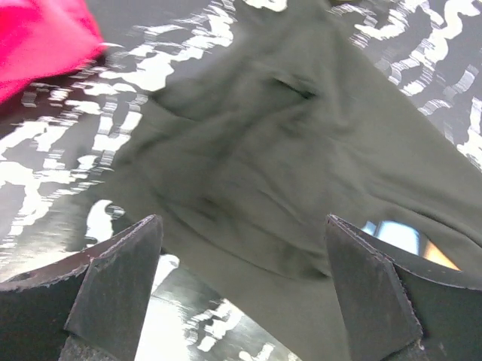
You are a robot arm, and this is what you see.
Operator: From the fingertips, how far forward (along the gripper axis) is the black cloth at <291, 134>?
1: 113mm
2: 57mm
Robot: 1
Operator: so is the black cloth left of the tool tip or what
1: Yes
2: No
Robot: 2
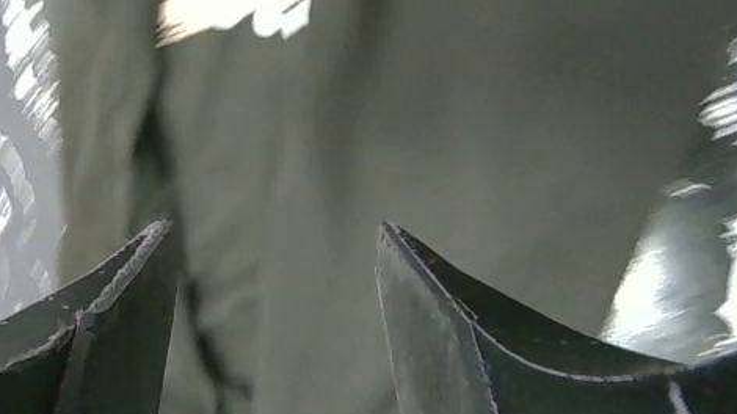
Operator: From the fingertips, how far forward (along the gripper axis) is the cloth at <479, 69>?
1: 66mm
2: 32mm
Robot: 1
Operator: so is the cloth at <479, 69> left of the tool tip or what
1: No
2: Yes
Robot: 1
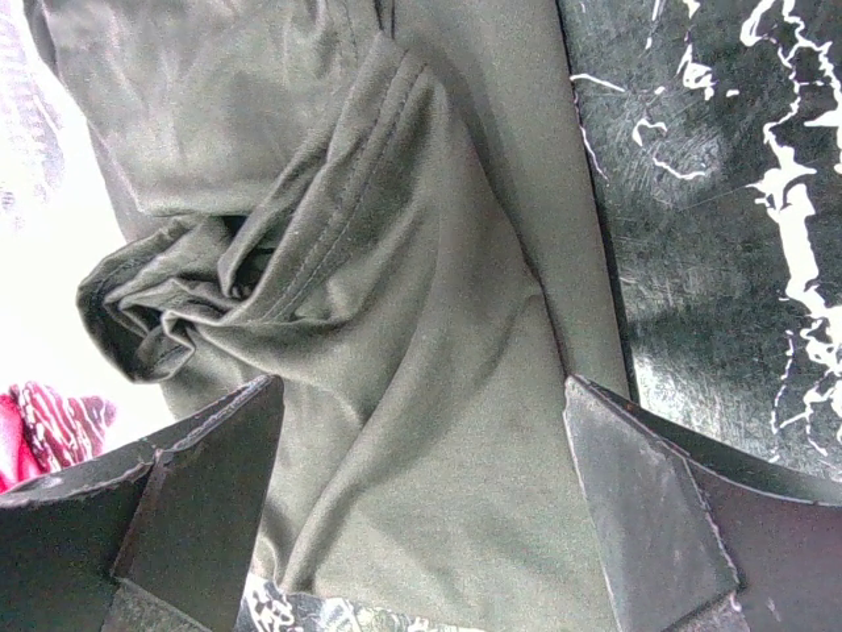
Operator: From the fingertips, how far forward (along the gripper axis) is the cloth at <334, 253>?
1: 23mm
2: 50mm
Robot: 2
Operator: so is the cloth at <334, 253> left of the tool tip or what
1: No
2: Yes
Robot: 2
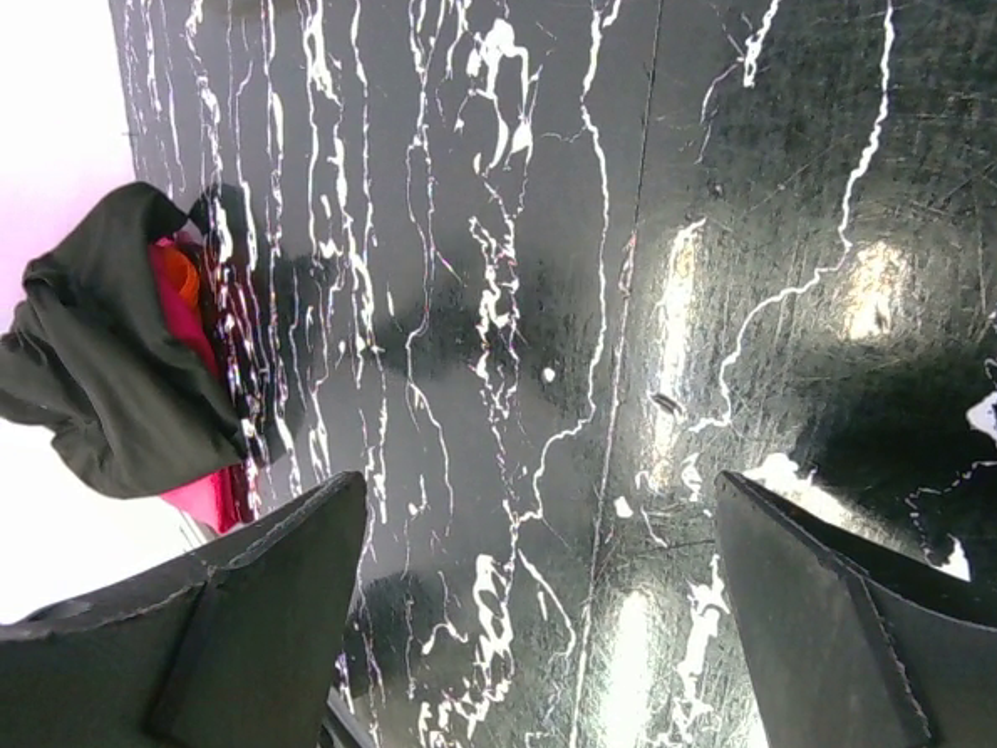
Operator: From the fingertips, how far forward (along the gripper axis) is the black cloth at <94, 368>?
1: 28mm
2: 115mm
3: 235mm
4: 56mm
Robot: 3
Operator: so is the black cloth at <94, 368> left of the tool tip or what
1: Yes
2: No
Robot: 1
